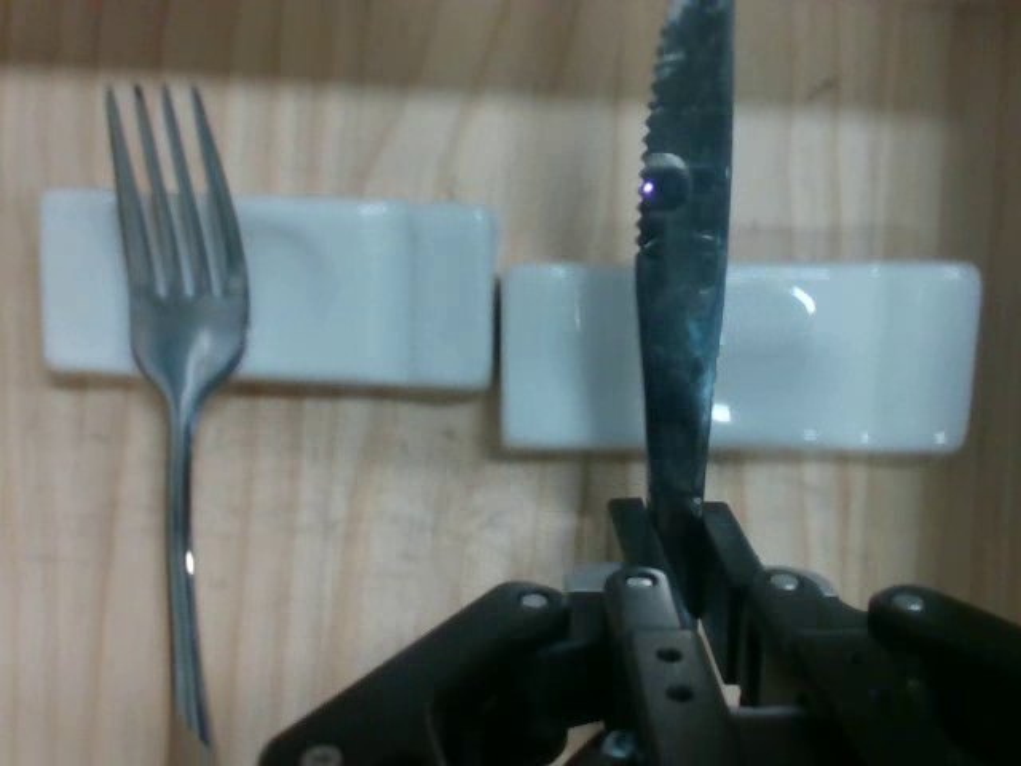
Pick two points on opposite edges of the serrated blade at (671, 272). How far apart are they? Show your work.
Real size: about 1.6 cm
Opposite edges: (636, 271), (725, 275)
Size in the image = sqrt((725 - 636)^2 + (275 - 271)^2) = 89 px
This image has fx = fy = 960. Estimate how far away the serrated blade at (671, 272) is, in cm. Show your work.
Distance = focal length * real size / size in the image = 960 * 1.6 / 89 = 17.3 cm
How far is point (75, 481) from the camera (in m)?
0.254
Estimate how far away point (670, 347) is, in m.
0.171
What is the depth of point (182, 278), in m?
0.235
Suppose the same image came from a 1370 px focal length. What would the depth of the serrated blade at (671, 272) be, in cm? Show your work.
Distance = focal length * real size / size in the image = 1370 * 1.6 / 89 = 24.6 cm
